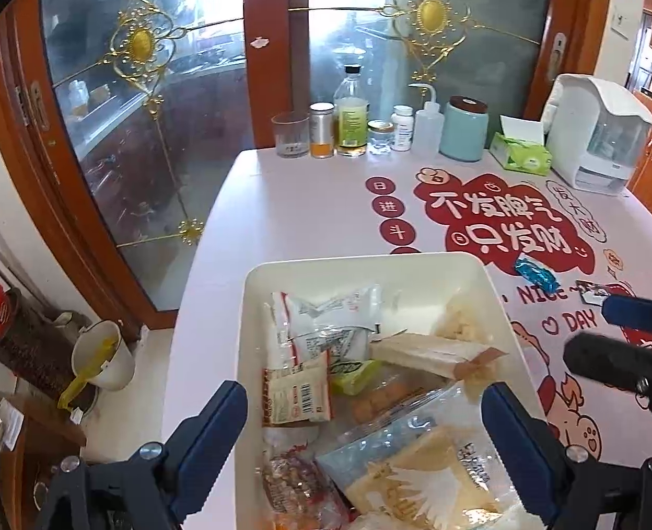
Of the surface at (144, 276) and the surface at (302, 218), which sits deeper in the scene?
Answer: The surface at (144, 276) lies farther out.
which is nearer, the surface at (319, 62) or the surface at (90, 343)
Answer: The surface at (319, 62) is closest.
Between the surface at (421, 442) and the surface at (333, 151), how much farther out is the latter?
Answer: The gap is 45.8 centimetres.
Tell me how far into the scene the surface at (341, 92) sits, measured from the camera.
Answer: It's 58.5 centimetres away.
